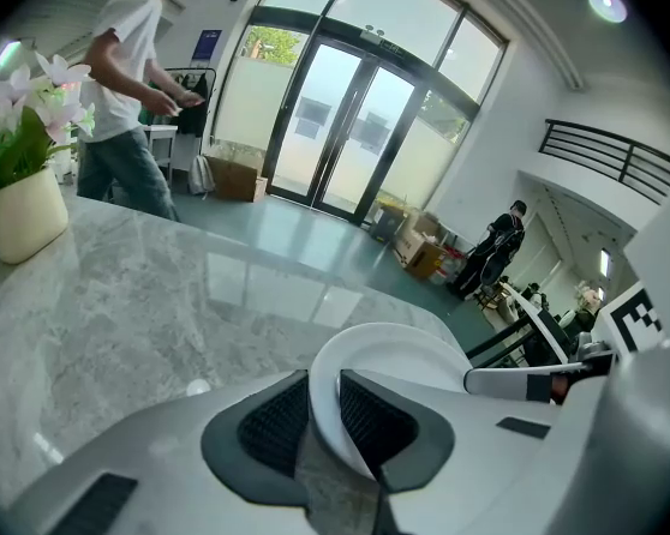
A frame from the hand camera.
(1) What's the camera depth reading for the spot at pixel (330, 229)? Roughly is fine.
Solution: 2.4 m
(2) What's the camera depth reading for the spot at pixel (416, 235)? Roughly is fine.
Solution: 2.3 m
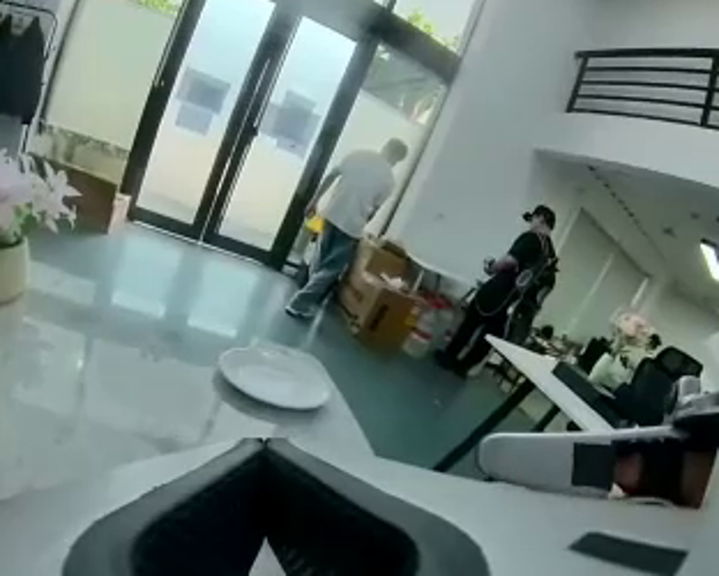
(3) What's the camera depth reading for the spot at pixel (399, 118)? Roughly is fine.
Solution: 3.3 m
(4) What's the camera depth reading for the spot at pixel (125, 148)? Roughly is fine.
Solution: 2.4 m
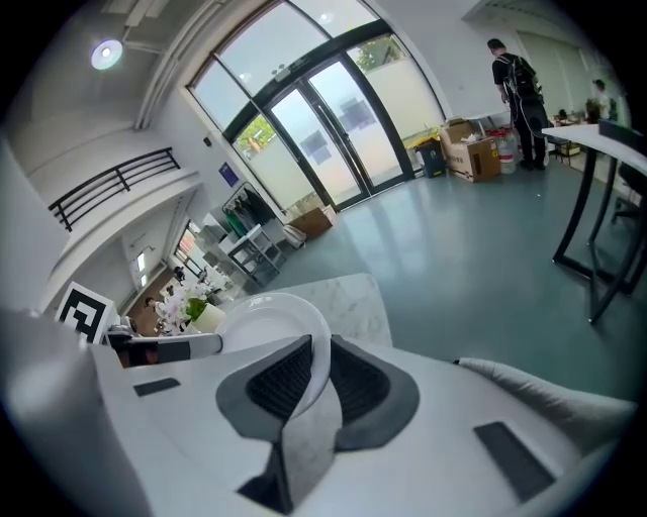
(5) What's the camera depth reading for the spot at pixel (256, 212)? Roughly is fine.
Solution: 2.7 m
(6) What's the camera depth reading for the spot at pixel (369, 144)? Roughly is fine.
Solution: 2.1 m
